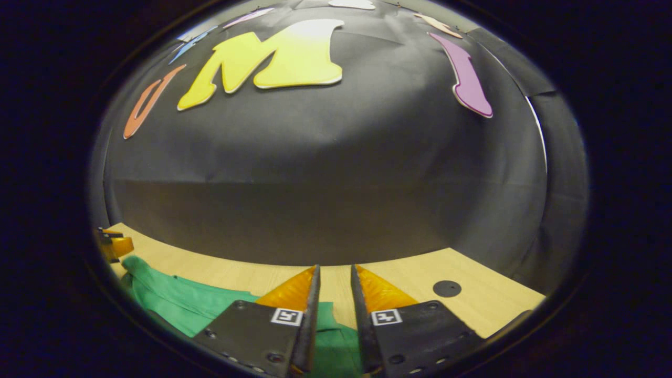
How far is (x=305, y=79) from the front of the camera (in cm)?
19.8

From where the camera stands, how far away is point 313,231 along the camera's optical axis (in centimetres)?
26.0

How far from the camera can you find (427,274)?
9.91 inches

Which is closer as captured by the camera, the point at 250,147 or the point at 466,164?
the point at 250,147

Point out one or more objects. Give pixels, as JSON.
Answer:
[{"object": "shirt", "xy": [173, 301]}]

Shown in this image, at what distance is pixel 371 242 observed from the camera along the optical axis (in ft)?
0.936

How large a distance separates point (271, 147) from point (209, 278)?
0.280 m

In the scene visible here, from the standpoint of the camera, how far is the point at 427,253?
33.0 centimetres

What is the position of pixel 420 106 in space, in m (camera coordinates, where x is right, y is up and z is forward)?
(0.135, 0.160, 0.213)

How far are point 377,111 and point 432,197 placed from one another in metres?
0.190

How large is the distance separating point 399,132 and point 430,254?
0.311 metres

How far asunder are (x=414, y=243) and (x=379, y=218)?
0.119m

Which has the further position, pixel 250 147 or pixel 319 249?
pixel 319 249

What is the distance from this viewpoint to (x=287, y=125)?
20.7cm

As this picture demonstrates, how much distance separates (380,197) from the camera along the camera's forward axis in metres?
0.253

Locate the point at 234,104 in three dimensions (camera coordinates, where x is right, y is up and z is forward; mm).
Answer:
(-162, 160, 194)

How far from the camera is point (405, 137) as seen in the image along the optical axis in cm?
22.6

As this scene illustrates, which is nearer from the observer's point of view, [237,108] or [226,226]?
[237,108]
